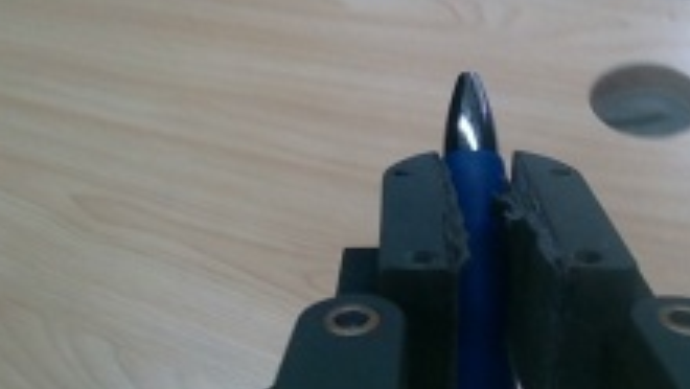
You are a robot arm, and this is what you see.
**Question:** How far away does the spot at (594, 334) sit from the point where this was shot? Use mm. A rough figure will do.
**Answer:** 73mm

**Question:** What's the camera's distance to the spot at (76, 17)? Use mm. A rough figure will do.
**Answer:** 436mm

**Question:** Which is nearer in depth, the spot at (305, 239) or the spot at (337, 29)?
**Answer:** The spot at (305, 239)

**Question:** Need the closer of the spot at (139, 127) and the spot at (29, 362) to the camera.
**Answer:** The spot at (29, 362)

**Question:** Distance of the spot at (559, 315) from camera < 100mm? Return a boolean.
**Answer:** True

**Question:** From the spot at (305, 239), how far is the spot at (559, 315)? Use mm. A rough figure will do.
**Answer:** 208mm

